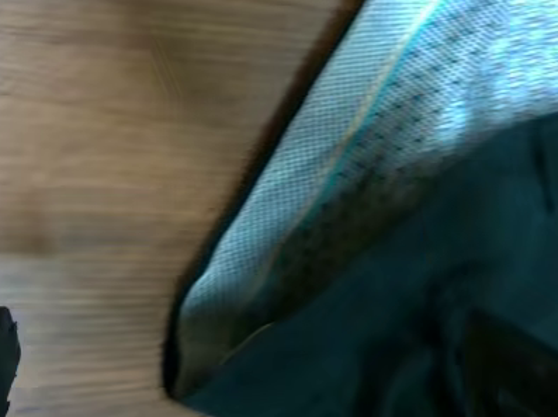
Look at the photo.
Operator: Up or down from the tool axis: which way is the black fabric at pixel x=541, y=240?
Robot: down
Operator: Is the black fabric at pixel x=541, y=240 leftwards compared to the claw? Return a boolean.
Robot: false
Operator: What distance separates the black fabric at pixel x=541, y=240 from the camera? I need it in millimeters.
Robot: 162
